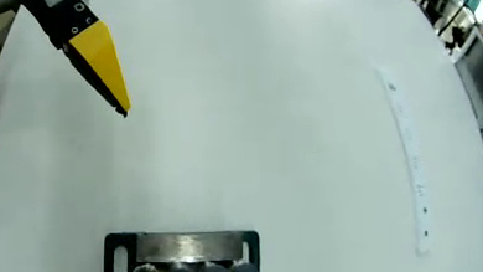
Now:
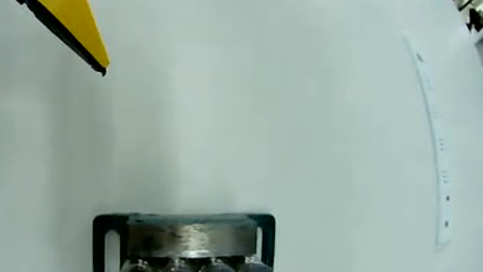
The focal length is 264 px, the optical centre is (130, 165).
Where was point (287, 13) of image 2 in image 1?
[270, 57]
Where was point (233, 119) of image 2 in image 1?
[222, 152]
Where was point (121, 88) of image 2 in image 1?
[130, 122]
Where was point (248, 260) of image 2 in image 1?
[236, 262]
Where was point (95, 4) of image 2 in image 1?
hidden
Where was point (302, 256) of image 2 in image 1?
[287, 266]
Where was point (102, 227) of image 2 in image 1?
[112, 244]
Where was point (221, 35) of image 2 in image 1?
[212, 80]
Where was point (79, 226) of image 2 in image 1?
[91, 244]
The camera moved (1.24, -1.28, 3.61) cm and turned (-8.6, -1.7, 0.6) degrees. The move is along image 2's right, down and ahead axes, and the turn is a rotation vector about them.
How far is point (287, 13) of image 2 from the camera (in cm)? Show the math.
Match in image 1: (270, 57)
Lens distortion: too large to triangulate
Depth ≈ 20.2 cm
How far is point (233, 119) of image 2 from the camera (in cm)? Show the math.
Match in image 1: (222, 152)
Lens distortion: too large to triangulate
Depth ≈ 19.5 cm
